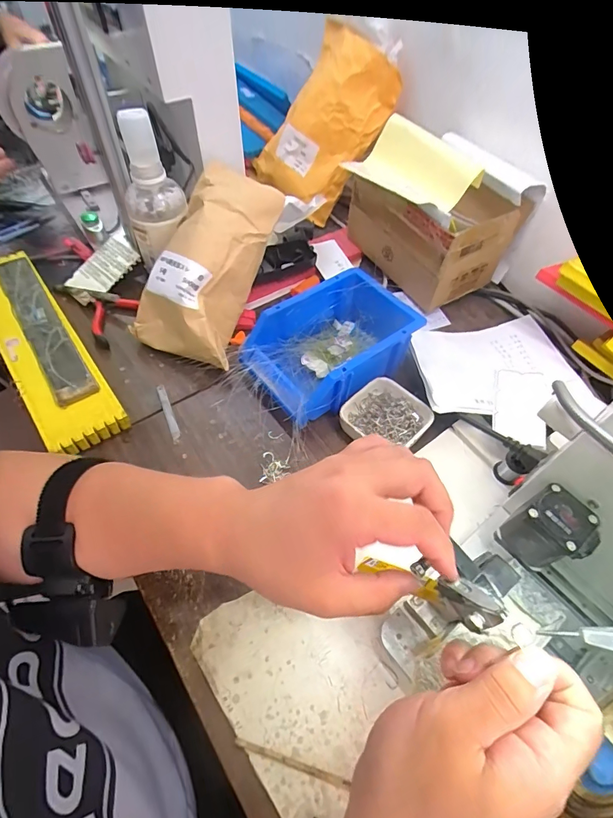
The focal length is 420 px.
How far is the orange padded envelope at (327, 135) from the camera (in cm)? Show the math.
Endpoints: (366, 37), (285, 194)
Actual span ≈ 27.7 cm
Apparent span = √((366 − 285)² + (194 − 37)²) = 177 px
Distance from the camera = focal length × actual span / apparent span = 420 × 27.7 / 177 = 65.7 cm
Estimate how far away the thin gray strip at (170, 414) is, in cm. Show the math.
Endpoints: (158, 385), (178, 442)
Actual span ≈ 6.8 cm
Apparent span = √((178 − 158)² + (442 − 385)²) = 60 px
Distance from the camera = focal length × actual span / apparent span = 420 × 6.8 / 60 = 47.6 cm
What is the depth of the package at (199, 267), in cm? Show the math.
Endpoints: (236, 171), (172, 354)
Actual span ≈ 23.3 cm
Apparent span = √((236 − 172)² + (354 − 171)²) = 194 px
Distance from the camera = focal length × actual span / apparent span = 420 × 23.3 / 194 = 50.4 cm
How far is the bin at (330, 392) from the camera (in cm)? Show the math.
Endpoints: (262, 388), (395, 297)
Actual span ≈ 18.6 cm
Apparent span = √((395 − 262)² + (388 − 297)²) = 161 px
Distance from the camera = focal length × actual span / apparent span = 420 × 18.6 / 161 = 48.5 cm
